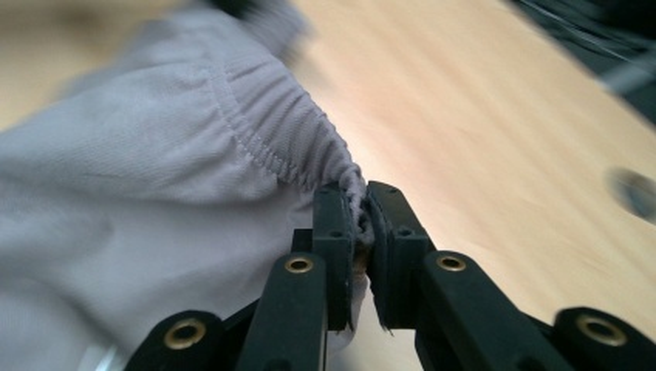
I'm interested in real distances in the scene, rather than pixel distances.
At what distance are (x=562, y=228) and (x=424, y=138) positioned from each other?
126 mm

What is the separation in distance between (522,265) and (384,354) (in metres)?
0.121

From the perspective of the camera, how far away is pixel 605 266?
0.247m

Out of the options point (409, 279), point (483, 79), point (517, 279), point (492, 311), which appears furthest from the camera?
point (483, 79)

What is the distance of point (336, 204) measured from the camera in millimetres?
98

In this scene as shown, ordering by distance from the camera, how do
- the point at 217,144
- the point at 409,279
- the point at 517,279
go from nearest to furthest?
the point at 409,279, the point at 217,144, the point at 517,279

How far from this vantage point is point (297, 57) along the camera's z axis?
0.986 feet

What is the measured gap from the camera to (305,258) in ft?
0.243

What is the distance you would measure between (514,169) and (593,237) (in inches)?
3.00

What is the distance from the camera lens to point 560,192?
0.902 feet

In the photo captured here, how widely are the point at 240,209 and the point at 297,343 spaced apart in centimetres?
13.4

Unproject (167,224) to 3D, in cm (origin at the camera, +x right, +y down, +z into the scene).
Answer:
(-8.4, 2.1, 17.6)

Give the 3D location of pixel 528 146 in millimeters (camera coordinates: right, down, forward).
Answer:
(177, -34, 295)

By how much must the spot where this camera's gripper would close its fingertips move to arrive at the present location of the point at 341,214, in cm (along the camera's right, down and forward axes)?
(-0.5, 0.1, -2.1)

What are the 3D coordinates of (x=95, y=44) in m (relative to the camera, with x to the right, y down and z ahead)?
(-0.188, -0.114, 0.270)

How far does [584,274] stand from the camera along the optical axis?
0.242m

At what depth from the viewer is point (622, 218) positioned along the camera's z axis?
27.1 centimetres

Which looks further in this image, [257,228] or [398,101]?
[398,101]

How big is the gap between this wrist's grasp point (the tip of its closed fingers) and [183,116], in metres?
0.105

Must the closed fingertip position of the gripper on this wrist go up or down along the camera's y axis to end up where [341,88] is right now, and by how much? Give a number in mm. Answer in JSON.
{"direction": "up", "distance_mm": 91}

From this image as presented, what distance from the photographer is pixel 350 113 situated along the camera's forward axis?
0.931 ft

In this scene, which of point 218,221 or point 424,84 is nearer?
point 218,221

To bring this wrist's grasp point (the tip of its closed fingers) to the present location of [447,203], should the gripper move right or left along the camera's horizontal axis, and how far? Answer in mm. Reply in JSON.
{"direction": "right", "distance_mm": 83}

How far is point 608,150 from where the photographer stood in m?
0.306

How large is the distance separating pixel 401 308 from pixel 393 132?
0.710ft

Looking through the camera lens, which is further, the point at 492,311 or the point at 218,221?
the point at 218,221

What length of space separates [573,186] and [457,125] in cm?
10.8
